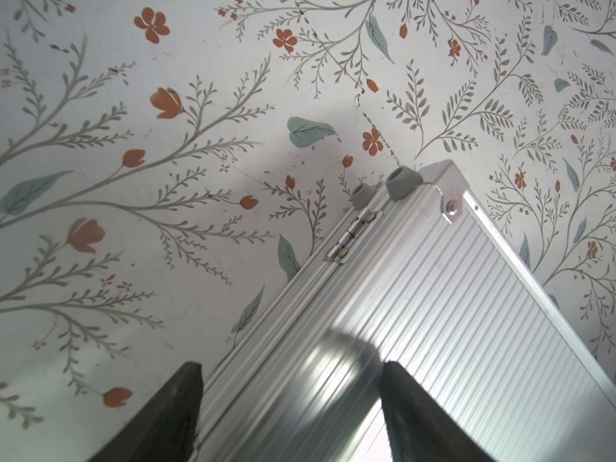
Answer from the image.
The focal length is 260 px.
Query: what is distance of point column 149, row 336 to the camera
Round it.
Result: around 13 centimetres
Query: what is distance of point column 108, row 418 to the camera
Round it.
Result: around 12 centimetres
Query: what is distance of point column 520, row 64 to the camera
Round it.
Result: around 24 centimetres
